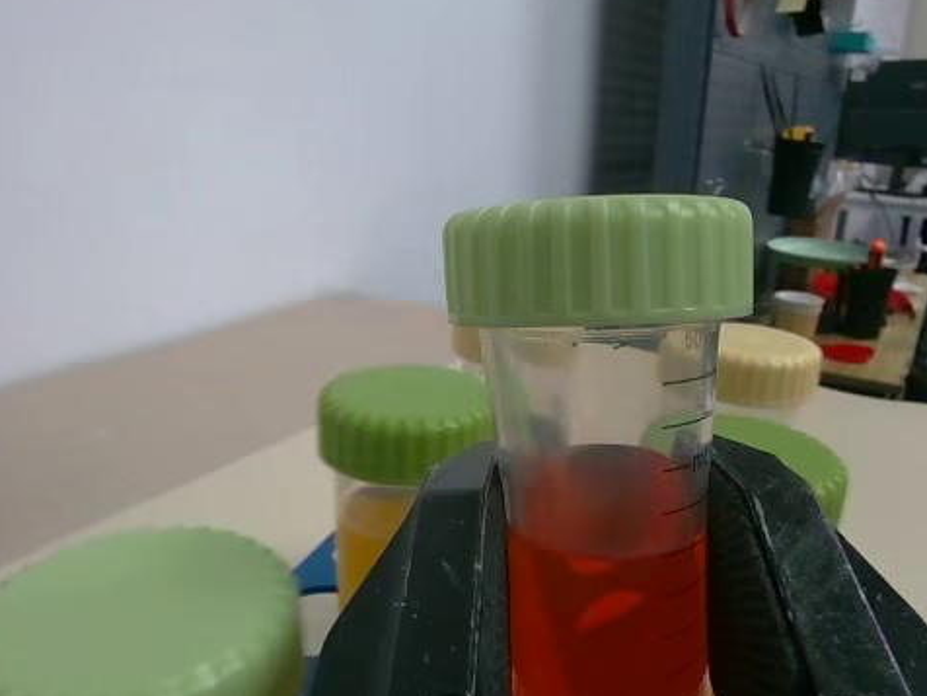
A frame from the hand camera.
Input: Depth to the pale green cap seen at x=593, y=262, please. (in cm)
Output: 7.0 cm
Input: The pale green cap seen at x=593, y=262 — how long is it (cm)?
Output: 3.1 cm
Input: What gripper opening do I need for the pale green cap seen at x=593, y=262 (cm)?
Output: 1.2 cm
